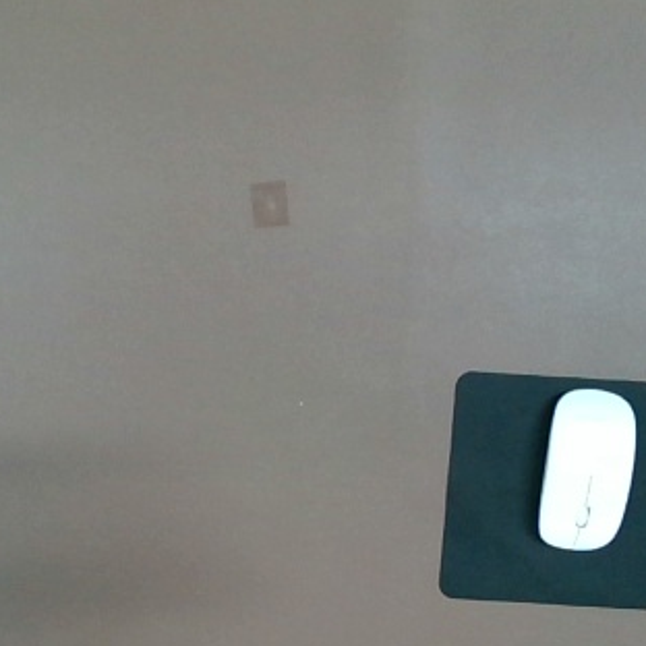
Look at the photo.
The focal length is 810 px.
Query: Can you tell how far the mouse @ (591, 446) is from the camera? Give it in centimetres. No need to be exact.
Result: 54cm.
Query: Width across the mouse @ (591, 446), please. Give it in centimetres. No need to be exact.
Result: 6cm.
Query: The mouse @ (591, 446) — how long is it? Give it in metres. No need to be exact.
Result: 0.11m.
